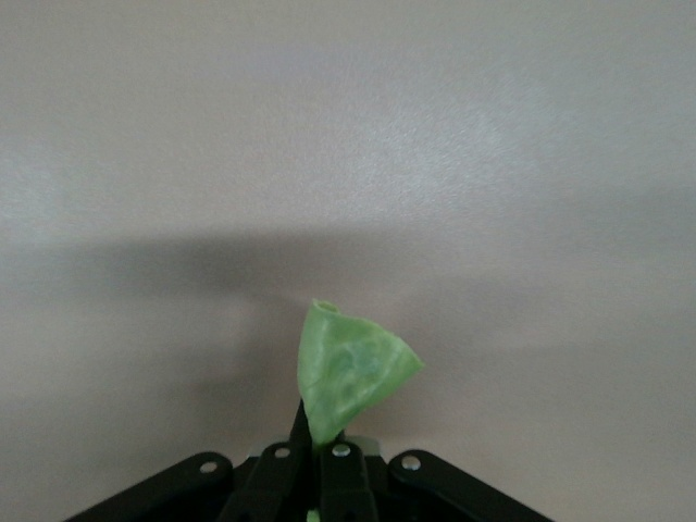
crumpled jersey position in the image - crumpled jersey not found
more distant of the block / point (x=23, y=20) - no block in view
Euclidean distance point (x=160, y=311) to point (x=309, y=209) - 0.081 meters
